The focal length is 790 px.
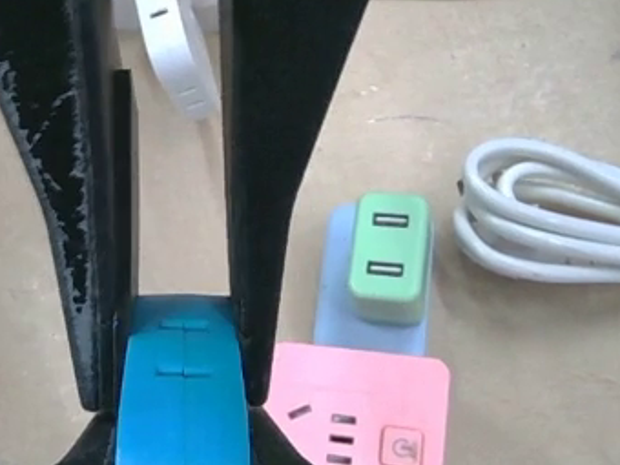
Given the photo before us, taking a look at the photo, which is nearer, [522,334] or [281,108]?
[281,108]

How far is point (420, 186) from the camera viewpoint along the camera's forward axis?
0.368 m

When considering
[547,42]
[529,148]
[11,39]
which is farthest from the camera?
[547,42]

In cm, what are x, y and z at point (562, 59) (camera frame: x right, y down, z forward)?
(11.2, -7.8, 37.9)

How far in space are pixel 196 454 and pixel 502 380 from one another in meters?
0.266

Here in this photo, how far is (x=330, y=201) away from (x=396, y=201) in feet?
0.271

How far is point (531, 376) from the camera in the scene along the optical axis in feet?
1.115

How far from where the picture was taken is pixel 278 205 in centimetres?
10.6

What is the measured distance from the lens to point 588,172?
32.6 centimetres

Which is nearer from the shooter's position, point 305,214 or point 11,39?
point 11,39

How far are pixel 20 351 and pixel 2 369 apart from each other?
0.012m

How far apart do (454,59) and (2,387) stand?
264mm

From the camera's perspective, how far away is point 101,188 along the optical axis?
0.337 ft

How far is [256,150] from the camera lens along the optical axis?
10.1 centimetres

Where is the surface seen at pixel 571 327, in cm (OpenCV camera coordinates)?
(10.6, 3.9, 34.4)

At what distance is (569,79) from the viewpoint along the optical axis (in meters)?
0.376

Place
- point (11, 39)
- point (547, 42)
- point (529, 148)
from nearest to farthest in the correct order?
point (11, 39), point (529, 148), point (547, 42)

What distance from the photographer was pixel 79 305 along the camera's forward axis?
4.31 inches

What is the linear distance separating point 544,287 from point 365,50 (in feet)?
0.453

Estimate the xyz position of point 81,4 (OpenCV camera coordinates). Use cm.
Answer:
(-2.6, -2.6, 8.7)

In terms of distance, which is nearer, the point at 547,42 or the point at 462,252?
the point at 462,252

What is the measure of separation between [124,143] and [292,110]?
3.4cm

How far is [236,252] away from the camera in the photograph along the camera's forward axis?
4.36 inches
